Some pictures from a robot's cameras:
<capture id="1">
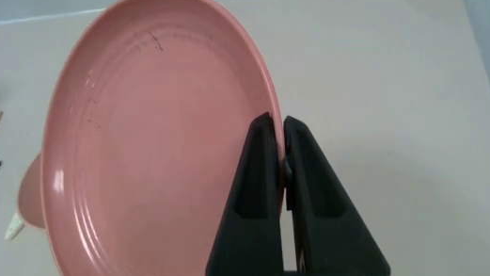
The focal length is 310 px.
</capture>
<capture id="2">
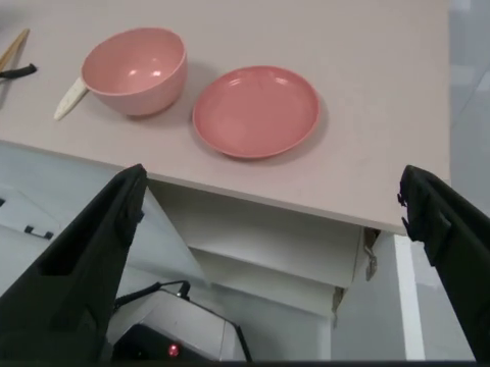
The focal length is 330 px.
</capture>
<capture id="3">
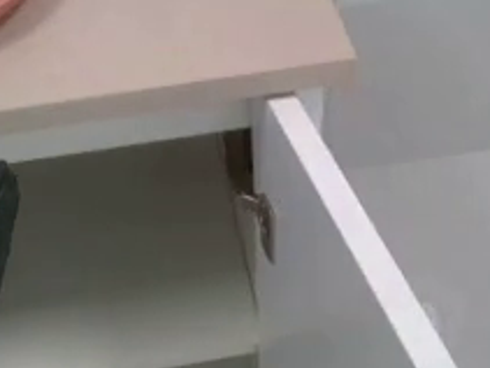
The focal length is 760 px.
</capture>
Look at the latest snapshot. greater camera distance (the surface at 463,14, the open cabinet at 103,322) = the surface at 463,14
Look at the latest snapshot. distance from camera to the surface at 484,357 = 44 in
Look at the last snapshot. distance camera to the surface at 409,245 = 49 in
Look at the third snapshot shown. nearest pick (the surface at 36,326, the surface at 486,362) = the surface at 36,326
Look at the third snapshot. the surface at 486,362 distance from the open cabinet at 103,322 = 26 in
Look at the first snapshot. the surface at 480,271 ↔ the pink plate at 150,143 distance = 10 in
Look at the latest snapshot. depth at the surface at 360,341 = 15 in
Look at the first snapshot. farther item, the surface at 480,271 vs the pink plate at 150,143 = the surface at 480,271
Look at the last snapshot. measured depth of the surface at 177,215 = 31 in
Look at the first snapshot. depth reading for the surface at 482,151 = 11 in
